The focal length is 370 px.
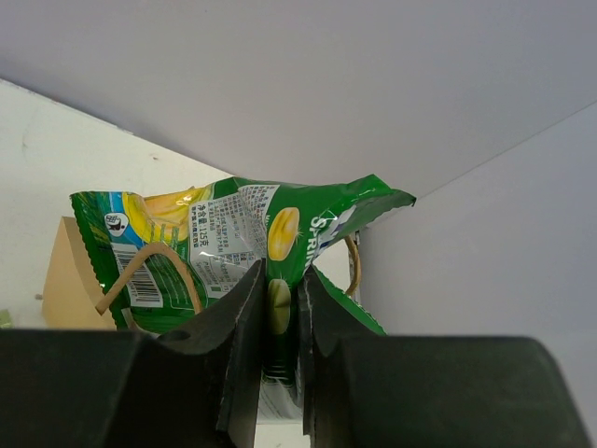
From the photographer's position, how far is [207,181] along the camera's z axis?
499 mm

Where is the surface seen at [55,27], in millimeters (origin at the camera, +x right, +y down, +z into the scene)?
(-236, -196, 351)

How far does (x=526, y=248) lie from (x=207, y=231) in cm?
40.4

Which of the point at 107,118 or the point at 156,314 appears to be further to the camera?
the point at 107,118

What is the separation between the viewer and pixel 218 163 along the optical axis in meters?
0.521

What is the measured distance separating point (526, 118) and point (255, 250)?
0.424m

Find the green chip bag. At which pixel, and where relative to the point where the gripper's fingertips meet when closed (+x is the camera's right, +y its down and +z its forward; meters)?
(225, 229), offset (-0.025, -0.017, 0.006)

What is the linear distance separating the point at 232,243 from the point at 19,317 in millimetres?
282

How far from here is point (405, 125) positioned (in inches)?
17.62

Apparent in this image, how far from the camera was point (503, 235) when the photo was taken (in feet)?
1.475

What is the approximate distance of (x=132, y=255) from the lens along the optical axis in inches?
6.46

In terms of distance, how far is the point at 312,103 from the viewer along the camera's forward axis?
1.388 feet

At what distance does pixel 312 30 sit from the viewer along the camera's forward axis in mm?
347

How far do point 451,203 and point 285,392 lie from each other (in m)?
0.473

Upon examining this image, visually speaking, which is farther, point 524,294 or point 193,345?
point 524,294

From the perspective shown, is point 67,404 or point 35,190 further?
point 35,190

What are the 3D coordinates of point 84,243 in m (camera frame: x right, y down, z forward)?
(-0.099, 0.006, 0.168)

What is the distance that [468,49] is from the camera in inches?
14.04
